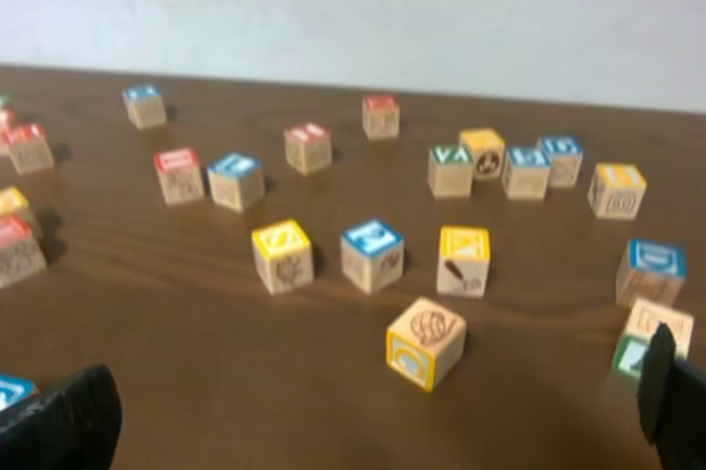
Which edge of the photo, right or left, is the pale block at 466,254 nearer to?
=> right
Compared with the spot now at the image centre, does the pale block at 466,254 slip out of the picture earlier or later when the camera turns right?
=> later
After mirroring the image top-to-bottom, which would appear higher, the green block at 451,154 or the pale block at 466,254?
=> the pale block
